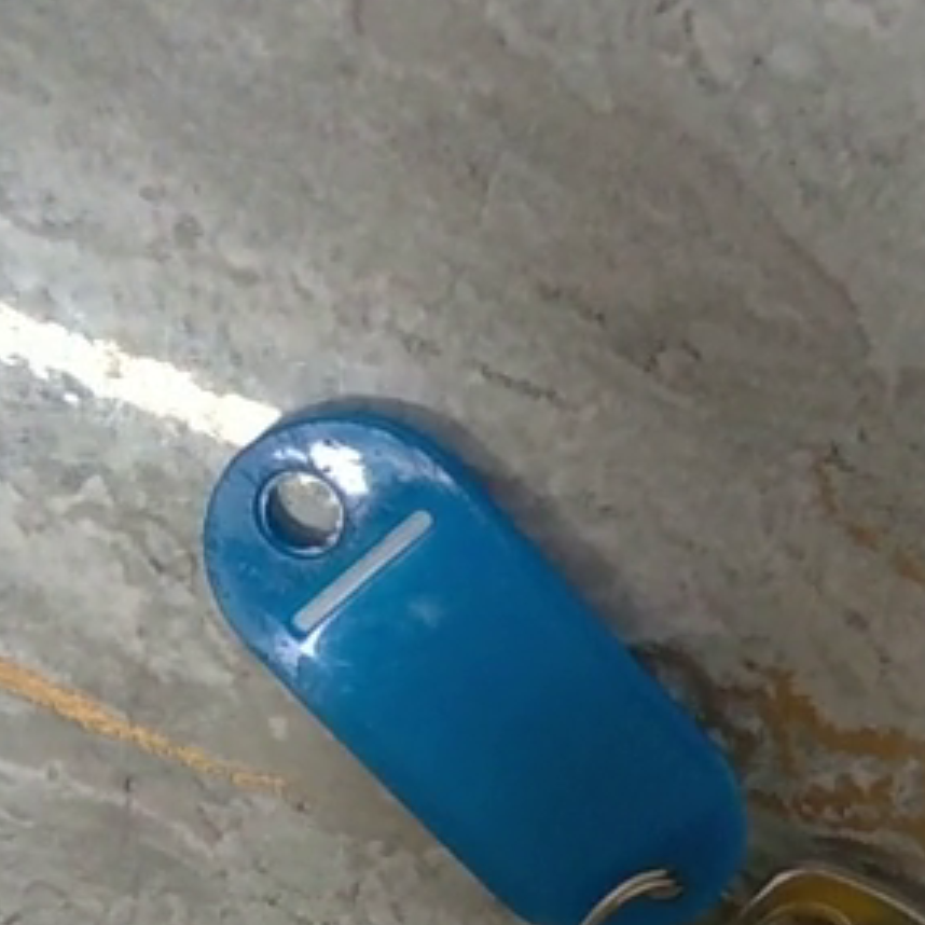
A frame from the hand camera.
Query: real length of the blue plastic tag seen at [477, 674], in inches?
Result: about 1.9 in
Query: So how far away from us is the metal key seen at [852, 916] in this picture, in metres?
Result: about 0.101 m
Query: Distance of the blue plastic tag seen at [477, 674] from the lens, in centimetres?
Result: about 9.3 cm
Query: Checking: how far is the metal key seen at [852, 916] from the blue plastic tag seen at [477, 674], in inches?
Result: about 1.4 in
